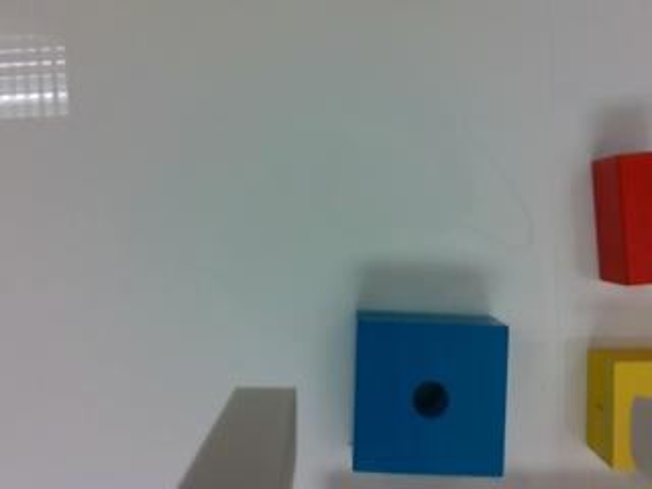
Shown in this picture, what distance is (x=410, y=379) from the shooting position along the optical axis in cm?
31.0

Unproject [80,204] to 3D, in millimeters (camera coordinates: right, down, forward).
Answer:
(-133, -21, 338)

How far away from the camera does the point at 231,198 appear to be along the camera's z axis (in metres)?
0.337

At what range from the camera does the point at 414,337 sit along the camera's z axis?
308mm

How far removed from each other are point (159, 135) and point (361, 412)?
17.9 cm

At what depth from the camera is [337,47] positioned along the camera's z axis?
33.5 cm

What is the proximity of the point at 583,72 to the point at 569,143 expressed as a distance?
38 millimetres

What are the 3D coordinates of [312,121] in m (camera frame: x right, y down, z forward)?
(-0.008, -0.066, 0.336)

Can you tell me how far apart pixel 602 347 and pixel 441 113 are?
0.504 ft

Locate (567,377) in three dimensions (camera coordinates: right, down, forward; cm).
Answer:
(13.0, 7.3, 34.2)

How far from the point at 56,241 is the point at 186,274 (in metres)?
0.072

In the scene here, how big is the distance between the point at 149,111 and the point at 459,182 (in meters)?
0.171

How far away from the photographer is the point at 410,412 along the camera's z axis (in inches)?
12.21

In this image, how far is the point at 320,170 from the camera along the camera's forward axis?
13.27 inches

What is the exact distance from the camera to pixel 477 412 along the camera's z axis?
31.0 centimetres

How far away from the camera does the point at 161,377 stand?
0.342m

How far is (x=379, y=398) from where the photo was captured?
1.019 ft

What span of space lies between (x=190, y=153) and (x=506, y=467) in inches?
9.52
